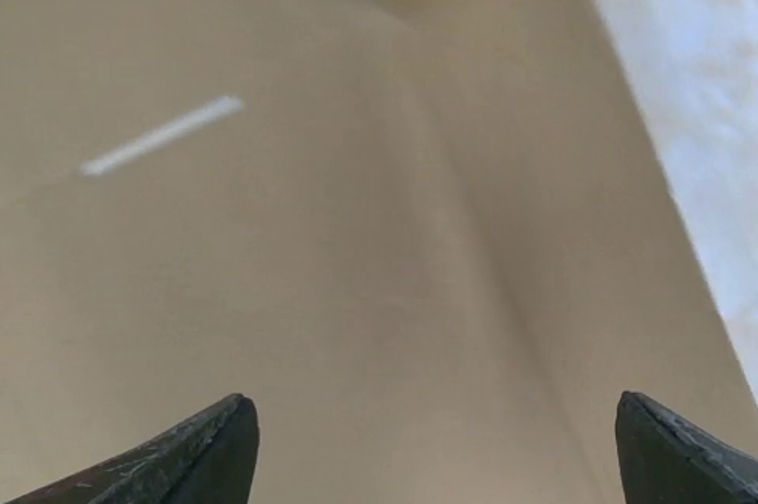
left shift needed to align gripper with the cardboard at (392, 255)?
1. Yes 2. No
1
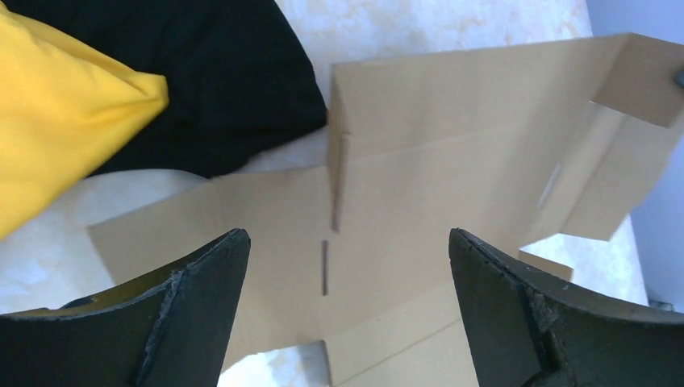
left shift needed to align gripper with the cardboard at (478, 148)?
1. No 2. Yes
1
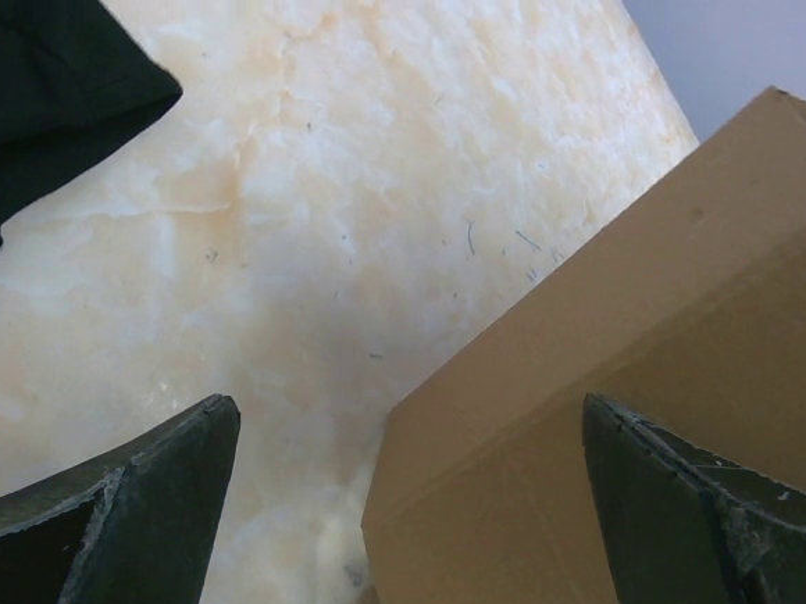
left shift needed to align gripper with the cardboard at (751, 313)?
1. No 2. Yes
1
